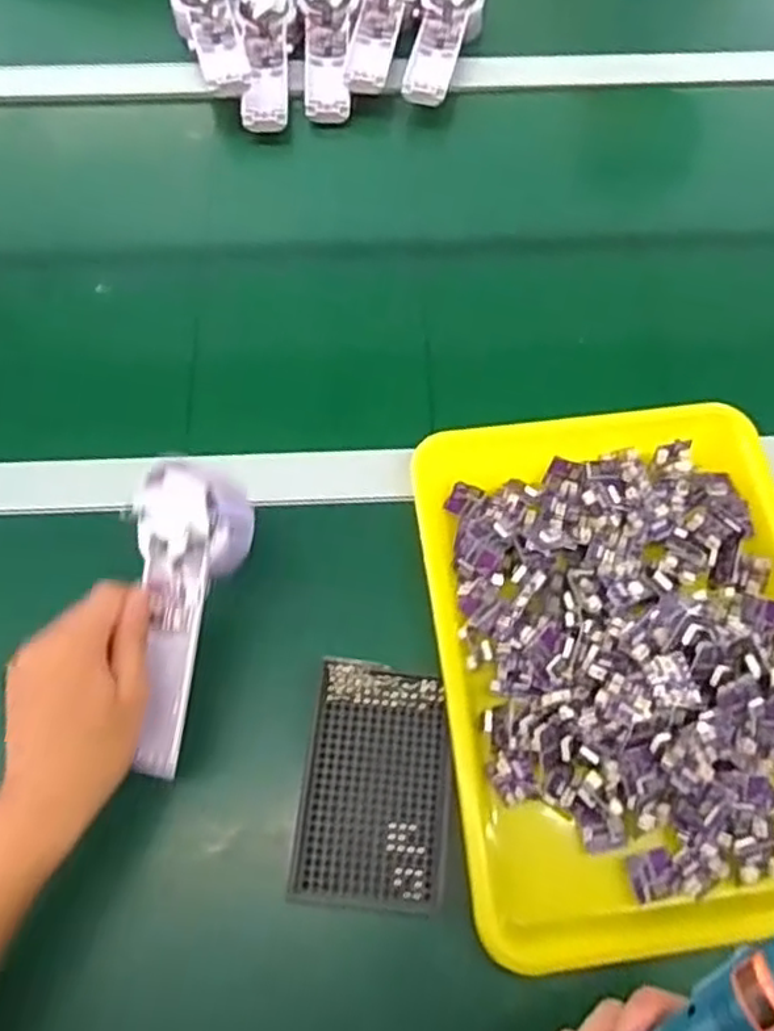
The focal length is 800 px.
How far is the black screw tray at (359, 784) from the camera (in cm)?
49.0
